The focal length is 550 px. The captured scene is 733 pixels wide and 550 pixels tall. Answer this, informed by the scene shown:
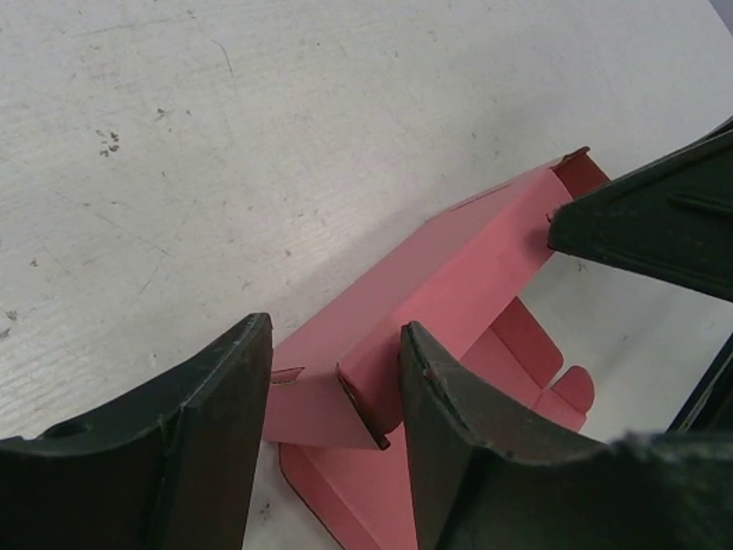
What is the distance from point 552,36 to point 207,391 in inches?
15.57

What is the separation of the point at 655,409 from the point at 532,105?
201 mm

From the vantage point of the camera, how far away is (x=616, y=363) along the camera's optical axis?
1.046 feet

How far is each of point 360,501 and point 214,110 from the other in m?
0.175

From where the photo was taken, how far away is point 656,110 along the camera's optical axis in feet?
1.445

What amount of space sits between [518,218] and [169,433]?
142 millimetres

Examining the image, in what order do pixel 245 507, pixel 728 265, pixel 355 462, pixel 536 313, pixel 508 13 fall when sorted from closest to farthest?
pixel 245 507 < pixel 728 265 < pixel 355 462 < pixel 536 313 < pixel 508 13

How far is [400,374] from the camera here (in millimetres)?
147

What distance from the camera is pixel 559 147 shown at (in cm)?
35.8

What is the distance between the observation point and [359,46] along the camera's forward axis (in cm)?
29.6

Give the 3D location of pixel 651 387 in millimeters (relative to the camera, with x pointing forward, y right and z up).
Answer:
(328, 168, -66)

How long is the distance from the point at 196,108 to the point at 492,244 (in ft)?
0.468

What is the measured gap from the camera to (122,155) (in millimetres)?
212

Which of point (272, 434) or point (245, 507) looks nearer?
point (245, 507)

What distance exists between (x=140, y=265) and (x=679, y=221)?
17.9cm

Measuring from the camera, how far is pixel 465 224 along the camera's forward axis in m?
0.202

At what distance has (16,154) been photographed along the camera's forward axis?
19.3 cm

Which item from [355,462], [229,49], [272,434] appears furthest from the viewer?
[229,49]

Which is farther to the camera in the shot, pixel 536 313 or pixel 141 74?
pixel 536 313

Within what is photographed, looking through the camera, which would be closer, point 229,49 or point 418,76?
point 229,49

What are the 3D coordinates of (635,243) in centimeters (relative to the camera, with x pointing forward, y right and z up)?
(16.1, 7.8, 0.9)

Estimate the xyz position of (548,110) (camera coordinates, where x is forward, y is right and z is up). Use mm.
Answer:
(365, 120, 109)

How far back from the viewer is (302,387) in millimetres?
158
